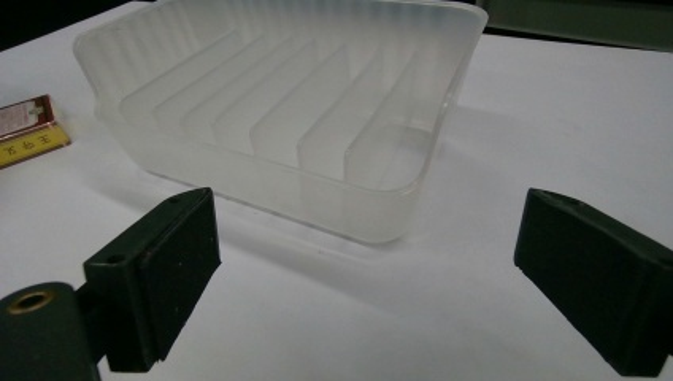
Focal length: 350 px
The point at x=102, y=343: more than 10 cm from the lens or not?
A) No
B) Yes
A
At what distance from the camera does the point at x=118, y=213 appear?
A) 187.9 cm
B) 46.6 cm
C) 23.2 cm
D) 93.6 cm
C
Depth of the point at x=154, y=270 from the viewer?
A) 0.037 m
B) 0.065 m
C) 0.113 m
B
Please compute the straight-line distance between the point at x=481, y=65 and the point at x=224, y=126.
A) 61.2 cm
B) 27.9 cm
B
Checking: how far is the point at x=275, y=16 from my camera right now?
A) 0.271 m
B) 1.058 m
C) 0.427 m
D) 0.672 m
A
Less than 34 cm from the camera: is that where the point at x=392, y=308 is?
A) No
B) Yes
B
